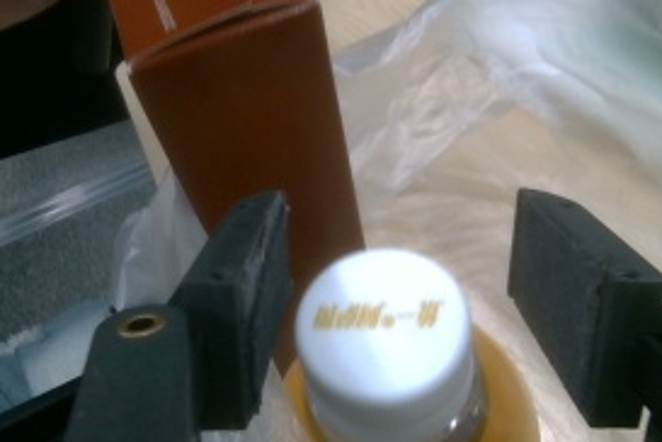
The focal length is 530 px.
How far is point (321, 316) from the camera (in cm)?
8.8
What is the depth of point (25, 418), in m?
0.064
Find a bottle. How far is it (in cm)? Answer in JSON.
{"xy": [406, 387], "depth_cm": 7.8}
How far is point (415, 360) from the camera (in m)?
0.080
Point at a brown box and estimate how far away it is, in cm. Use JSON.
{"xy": [217, 10], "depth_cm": 12.5}
